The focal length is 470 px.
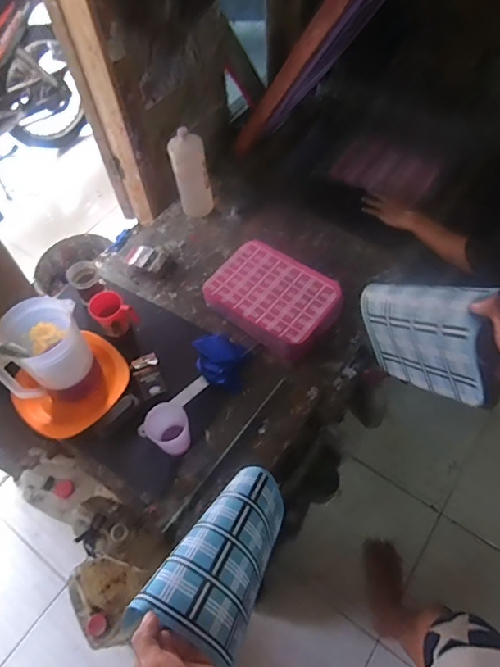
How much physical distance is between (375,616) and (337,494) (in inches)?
14.06

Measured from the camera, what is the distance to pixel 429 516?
1.527 m

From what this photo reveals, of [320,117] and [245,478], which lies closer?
[245,478]

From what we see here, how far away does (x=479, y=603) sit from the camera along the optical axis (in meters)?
1.402

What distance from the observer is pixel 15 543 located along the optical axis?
5.076 ft

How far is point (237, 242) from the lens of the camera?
51.20 inches

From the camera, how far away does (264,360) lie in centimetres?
106.3

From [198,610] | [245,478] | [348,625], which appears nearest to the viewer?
[198,610]

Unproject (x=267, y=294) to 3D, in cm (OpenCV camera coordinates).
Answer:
(4.2, -9.2, 110.8)

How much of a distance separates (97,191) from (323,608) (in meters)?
2.338

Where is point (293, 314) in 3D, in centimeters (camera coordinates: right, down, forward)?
(9.8, -4.4, 106.7)

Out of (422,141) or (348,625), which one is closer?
(348,625)

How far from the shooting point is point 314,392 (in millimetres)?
1016

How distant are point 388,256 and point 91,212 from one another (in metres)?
2.019

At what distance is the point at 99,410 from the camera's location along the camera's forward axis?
101.0cm

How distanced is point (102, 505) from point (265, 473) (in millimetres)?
892

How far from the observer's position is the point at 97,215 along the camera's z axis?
2.635m

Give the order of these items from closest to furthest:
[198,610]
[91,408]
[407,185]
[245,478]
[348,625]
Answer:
[198,610], [245,478], [91,408], [348,625], [407,185]

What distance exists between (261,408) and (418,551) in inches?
34.76

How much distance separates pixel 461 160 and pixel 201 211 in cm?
109.8

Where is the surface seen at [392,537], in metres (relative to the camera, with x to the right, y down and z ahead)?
(0.460, 0.659, 1.516)

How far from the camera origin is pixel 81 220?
2730 mm

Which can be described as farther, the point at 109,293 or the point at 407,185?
the point at 407,185
